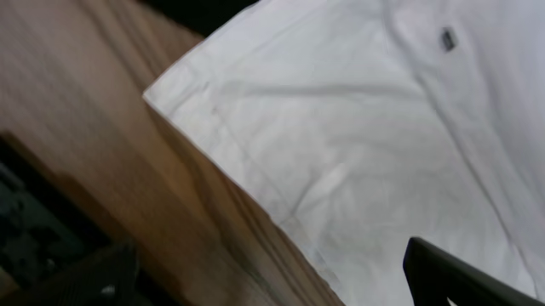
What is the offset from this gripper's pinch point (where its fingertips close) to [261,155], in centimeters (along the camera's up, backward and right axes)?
(3.2, -16.5, -1.0)

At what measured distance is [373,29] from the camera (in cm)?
23.2

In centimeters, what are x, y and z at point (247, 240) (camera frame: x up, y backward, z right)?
(-9.1, -28.9, -2.7)

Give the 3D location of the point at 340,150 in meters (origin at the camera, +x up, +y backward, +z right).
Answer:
(0.004, -0.264, 0.064)

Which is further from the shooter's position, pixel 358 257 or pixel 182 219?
pixel 358 257

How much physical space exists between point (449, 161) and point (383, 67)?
123 mm

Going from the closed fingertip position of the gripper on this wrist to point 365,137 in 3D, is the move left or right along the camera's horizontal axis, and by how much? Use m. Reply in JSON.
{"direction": "right", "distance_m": 0.089}

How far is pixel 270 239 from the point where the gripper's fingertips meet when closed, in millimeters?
204

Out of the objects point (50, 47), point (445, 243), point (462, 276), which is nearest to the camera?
point (462, 276)

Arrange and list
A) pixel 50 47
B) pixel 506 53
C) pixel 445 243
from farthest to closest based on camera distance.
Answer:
pixel 445 243 → pixel 506 53 → pixel 50 47

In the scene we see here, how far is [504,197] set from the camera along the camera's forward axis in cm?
29.9

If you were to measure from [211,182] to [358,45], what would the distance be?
180 mm

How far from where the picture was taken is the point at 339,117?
255mm

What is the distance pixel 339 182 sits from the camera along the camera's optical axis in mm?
275

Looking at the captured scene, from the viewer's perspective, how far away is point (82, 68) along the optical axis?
222 mm

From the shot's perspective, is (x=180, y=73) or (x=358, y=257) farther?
(x=358, y=257)

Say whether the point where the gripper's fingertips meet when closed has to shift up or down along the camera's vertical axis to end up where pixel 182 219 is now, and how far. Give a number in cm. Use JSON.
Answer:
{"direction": "down", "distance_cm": 3.2}

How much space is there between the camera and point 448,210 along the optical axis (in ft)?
0.97

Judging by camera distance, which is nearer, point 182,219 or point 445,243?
point 182,219

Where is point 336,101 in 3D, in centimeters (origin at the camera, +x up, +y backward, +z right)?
(4.7, -25.0, 5.7)

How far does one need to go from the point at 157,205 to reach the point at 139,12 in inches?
6.68

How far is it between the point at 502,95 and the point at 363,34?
0.15 meters

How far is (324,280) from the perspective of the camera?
1.026 feet

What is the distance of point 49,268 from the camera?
242 millimetres

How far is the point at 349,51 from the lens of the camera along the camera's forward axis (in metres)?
0.23

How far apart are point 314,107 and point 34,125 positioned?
24.2 centimetres

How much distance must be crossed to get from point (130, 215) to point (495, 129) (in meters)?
0.37
